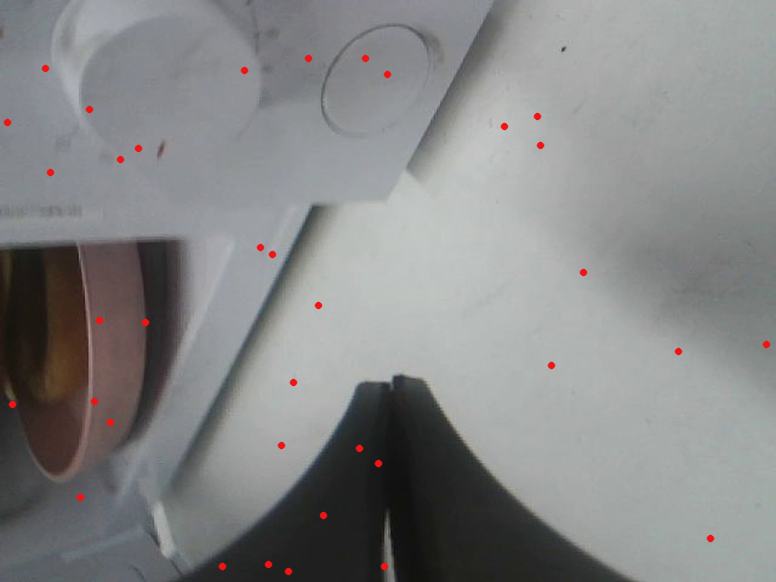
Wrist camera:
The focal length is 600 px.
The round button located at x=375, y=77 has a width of 3.4cm.
